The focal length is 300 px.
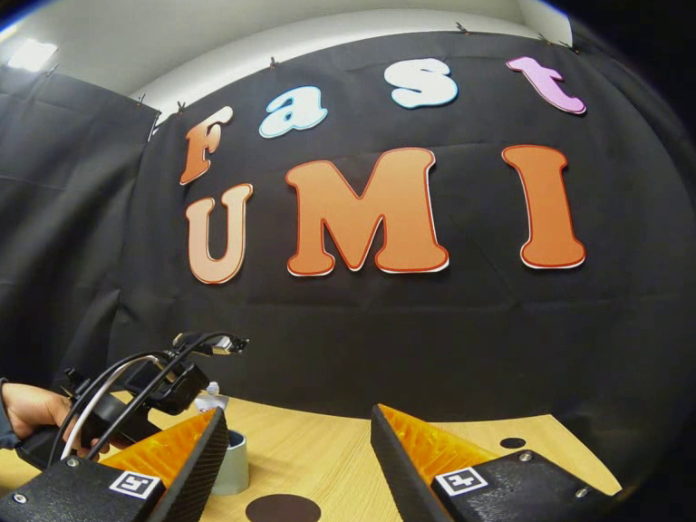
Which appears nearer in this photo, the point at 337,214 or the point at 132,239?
the point at 337,214

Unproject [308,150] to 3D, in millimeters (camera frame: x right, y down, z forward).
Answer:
(-94, -338, 725)

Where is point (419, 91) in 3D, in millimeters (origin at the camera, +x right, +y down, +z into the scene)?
(212, -511, 629)

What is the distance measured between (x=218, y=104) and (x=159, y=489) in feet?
4.236

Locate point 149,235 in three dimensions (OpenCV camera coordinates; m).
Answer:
(-0.740, -0.130, 0.902)

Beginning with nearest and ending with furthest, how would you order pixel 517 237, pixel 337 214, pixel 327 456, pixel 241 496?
pixel 241 496 → pixel 327 456 → pixel 517 237 → pixel 337 214

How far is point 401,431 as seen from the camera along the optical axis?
0.110 metres

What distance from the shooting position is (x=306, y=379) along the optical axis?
634mm

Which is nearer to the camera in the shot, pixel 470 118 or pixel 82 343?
pixel 470 118

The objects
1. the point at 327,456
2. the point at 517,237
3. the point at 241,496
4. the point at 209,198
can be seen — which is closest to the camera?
the point at 241,496

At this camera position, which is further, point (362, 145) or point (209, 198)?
point (209, 198)

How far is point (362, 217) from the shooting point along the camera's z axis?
2.080 ft

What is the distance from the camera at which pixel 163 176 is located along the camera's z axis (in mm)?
962

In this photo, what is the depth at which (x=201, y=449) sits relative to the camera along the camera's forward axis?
0.083 meters

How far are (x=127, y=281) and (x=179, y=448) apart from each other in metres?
1.086

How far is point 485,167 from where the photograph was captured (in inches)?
21.59

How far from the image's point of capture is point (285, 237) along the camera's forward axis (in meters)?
0.708

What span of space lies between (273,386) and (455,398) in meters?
0.449

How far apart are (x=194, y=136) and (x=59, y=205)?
62.5cm

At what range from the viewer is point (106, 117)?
77.6 cm

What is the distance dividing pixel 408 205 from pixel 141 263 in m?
0.931

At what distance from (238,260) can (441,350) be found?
1.886 ft

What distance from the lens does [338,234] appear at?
0.652m
